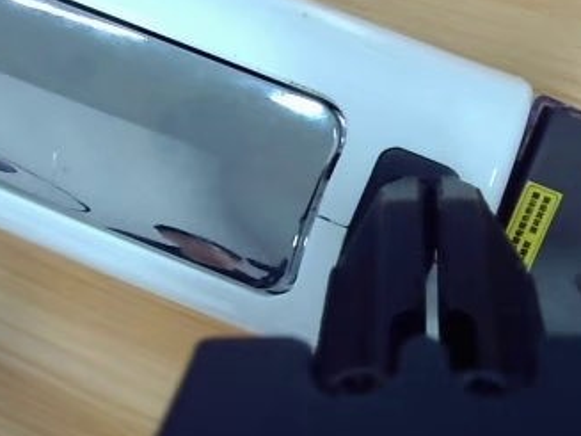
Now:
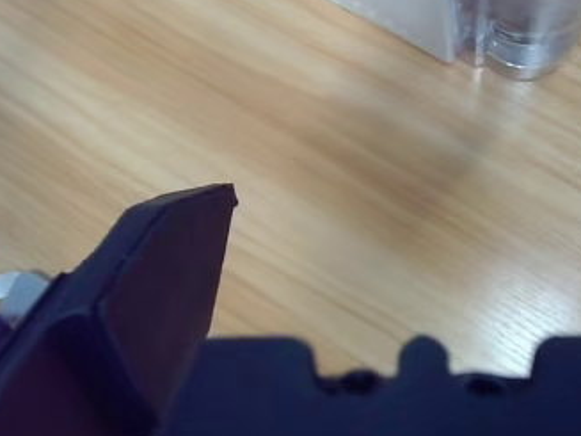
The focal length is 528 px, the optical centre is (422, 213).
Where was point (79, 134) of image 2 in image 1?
[84, 381]
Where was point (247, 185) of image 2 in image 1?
hidden
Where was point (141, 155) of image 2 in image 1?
[149, 395]
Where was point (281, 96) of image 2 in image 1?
hidden
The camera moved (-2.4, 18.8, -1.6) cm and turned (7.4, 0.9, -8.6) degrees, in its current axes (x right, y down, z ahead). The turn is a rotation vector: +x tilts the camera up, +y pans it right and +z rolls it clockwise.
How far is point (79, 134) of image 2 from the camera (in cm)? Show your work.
Match in image 1: (84, 381)
Lens distortion: small
Without the rotation = (84, 381) rotated by (-7.4, -0.9, 8.6) degrees = (29, 404)
Parallax in y = 404 - 134 = 270 px
Pixels from centre = 404 - 213 = 191 px
Depth = (focal length * move down - pixels from centre * move ahead) / parallax = (528 * 18.8 - 191 * (-1.6)) / 270 = (9926.4 - (-305.6)) / 270 = 10232 / 270 = 37.9 cm
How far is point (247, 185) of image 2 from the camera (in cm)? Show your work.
Match in image 1: hidden, so can't triangulate
Depth by eye ~ 36.7 cm
